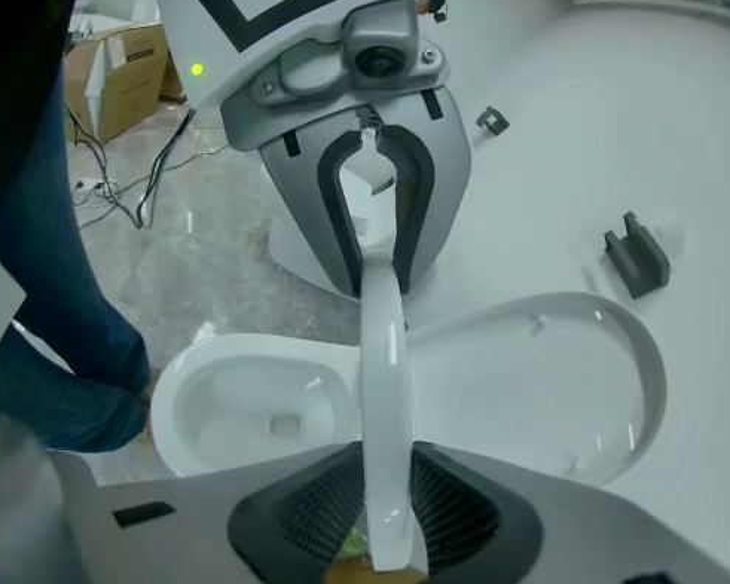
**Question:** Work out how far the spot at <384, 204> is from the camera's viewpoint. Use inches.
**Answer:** Roughly 37.5 in.

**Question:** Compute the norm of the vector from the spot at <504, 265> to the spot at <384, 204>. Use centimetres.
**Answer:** Roughly 54.9 cm in a straight line.

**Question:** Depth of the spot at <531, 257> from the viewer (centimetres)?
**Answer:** Close to 61.5 cm.

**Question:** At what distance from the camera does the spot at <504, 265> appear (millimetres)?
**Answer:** Its depth is about 701 mm.

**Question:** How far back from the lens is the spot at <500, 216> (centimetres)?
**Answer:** Around 80.9 cm.

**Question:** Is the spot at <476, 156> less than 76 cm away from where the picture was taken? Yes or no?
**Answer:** No.

